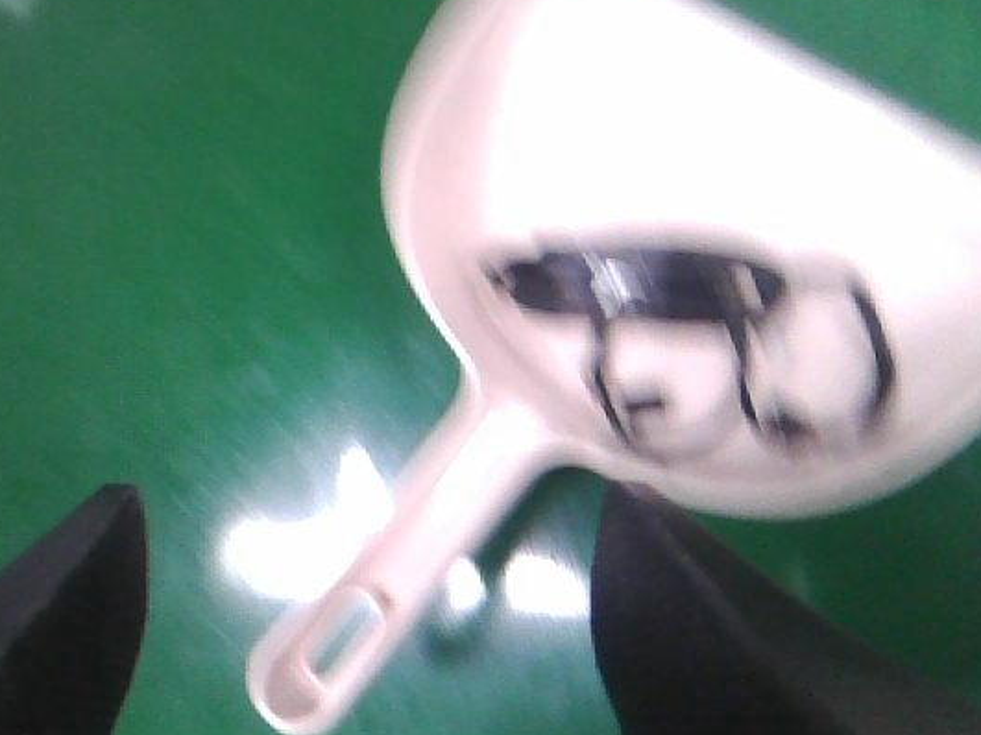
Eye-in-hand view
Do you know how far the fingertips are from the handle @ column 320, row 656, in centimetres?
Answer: That's about 19.1cm.
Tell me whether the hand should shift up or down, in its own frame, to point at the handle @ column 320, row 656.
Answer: It's down.
